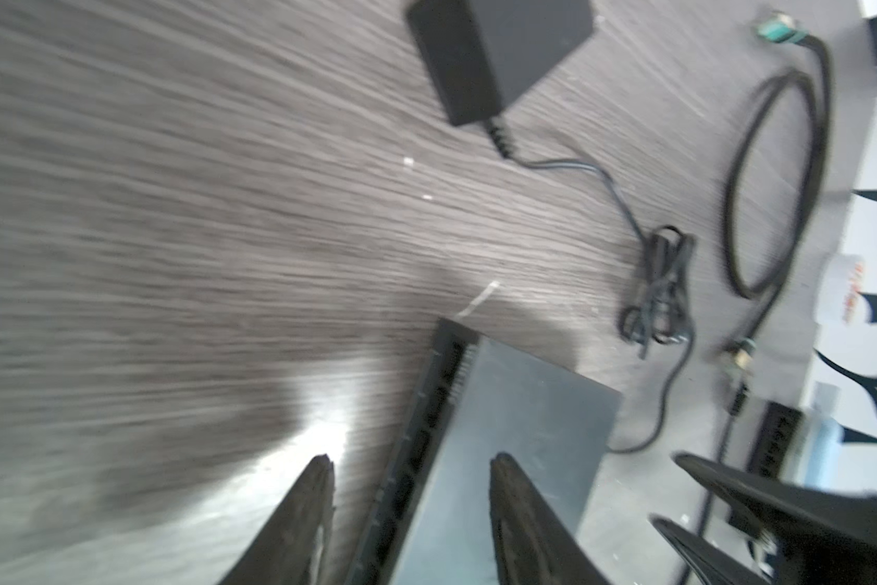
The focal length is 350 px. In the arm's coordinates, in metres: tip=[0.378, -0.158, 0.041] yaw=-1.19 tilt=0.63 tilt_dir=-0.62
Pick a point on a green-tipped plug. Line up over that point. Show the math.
Green-tipped plug: at (779, 28)
Where the gripper would land: (360, 428)
Offset right in the image ≈ 0.298 m
Offset up in the image ≈ 0.184 m
Image right, in the arm's axes = (cos(yaw), sin(yaw)) = (cos(-1.19), sin(-1.19)) = (0.372, -0.928)
Image up, in the arm's axes = (-sin(yaw), cos(yaw)) = (0.928, 0.372)
Move = offset right * image right + offset up * image up = 0.298 * (0.372, -0.928) + 0.184 * (0.928, 0.372) = (0.282, -0.208) m
Goal = tip + move = (0.378, -0.158) + (0.282, -0.208) = (0.660, -0.366) m
Length of the move = sqrt(0.282^2 + (-0.208)^2) = 0.350 m
Lined up before the move (within 0.02 m)? 0.350 >= 0.02, so no
